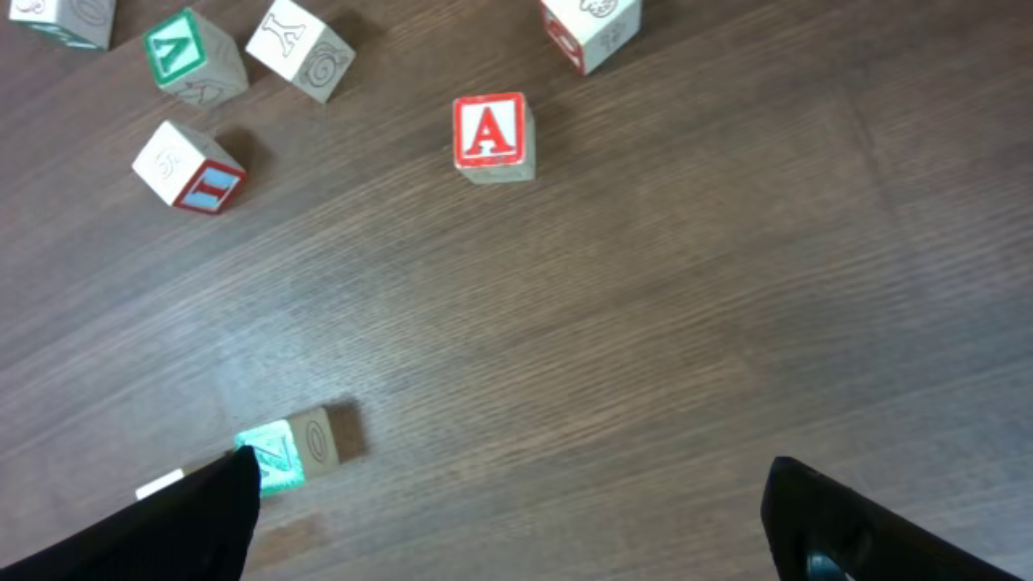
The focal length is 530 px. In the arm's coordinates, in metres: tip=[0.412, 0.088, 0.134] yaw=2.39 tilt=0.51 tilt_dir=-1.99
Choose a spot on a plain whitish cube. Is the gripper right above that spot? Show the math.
Plain whitish cube: at (184, 167)
Going straight down, the gripper lands at: (568, 383)
Offset right in the image ≈ -0.176 m
Offset up in the image ≈ 0.099 m
Image right, in the arm's axes = (cos(yaw), sin(yaw)) = (cos(2.39), sin(2.39)) = (-0.731, 0.683)
Image up, in the arm's axes = (-sin(yaw), cos(yaw)) = (-0.683, -0.731)
Move = offset right · image right + offset up · image up = -0.176 · (-0.731, 0.683) + 0.099 · (-0.683, -0.731) = (0.061, -0.193) m
Goal = tip + move = (0.412, 0.088) + (0.061, -0.193) = (0.473, -0.105) m
Length of the move = √(0.061² + (-0.193)²) = 0.202 m
Lined up (within 0.02 m)? 0.202 ≥ 0.02, so no
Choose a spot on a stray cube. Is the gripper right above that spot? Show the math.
Stray cube: at (589, 25)
Going straight down, the gripper lands at: (568, 383)
Offset right in the image ≈ 0.011 m
Offset up in the image ≈ 0.146 m
Image right, in the arm's axes = (cos(yaw), sin(yaw)) = (cos(2.39), sin(2.39)) = (-0.731, 0.683)
Image up, in the arm's axes = (-sin(yaw), cos(yaw)) = (-0.683, -0.731)
Move = offset right · image right + offset up · image up = 0.011 · (-0.731, 0.683) + 0.146 · (-0.683, -0.731) = (-0.108, -0.099) m
Goal = tip + move = (0.412, 0.088) + (-0.108, -0.099) = (0.304, -0.011) m
Length of the move = √((-0.108)² + (-0.099)²) = 0.147 m
Lined up (within 0.02 m)? 0.147 ≥ 0.02, so no
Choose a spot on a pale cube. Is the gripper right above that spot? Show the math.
Pale cube: at (493, 118)
Going straight down, the gripper lands at: (568, 383)
Offset right in the image ≈ -0.028 m
Offset up in the image ≈ 0.111 m
Image right, in the arm's axes = (cos(yaw), sin(yaw)) = (cos(2.39), sin(2.39)) = (-0.731, 0.683)
Image up, in the arm's axes = (-sin(yaw), cos(yaw)) = (-0.683, -0.731)
Move = offset right · image right + offset up · image up = -0.028 · (-0.731, 0.683) + 0.111 · (-0.683, -0.731) = (-0.055, -0.100) m
Goal = tip + move = (0.412, 0.088) + (-0.055, -0.100) = (0.357, -0.012) m
Length of the move = √((-0.055)² + (-0.100)²) = 0.114 m
Lined up (within 0.02 m)? 0.114 ≥ 0.02, so no
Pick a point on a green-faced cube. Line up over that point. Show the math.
Green-faced cube: at (196, 62)
Going straight down, the gripper lands at: (568, 383)
Offset right in the image ≈ -0.171 m
Offset up in the image ≈ 0.148 m
Image right, in the arm's axes = (cos(yaw), sin(yaw)) = (cos(2.39), sin(2.39)) = (-0.731, 0.683)
Image up, in the arm's axes = (-sin(yaw), cos(yaw)) = (-0.683, -0.731)
Move = offset right · image right + offset up · image up = -0.171 · (-0.731, 0.683) + 0.148 · (-0.683, -0.731) = (0.024, -0.225) m
Goal = tip + move = (0.412, 0.088) + (0.024, -0.225) = (0.436, -0.137) m
Length of the move = √(0.024² + (-0.225)²) = 0.226 m
Already lined up (within 0.02 m)? 0.226 ≥ 0.02, so no
